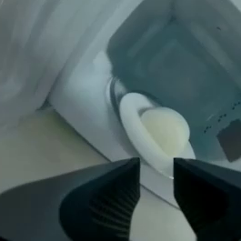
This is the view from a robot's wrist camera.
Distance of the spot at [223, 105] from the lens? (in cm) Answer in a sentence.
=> In this image, the depth of the spot at [223, 105] is roughly 30.5 centimetres.
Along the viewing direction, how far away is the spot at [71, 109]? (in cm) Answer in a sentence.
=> The depth of the spot at [71, 109] is 16.3 centimetres.
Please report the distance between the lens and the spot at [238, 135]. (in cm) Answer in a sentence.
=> The spot at [238, 135] appears at a camera distance of 21.0 centimetres.
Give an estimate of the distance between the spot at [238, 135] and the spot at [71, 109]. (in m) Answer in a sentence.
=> From the spot at [238, 135] to the spot at [71, 109] it is 0.293 metres.
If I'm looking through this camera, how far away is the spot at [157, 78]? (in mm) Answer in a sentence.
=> The camera sees the spot at [157, 78] at a depth of 343 millimetres.
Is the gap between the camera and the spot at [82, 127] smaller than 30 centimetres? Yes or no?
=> yes
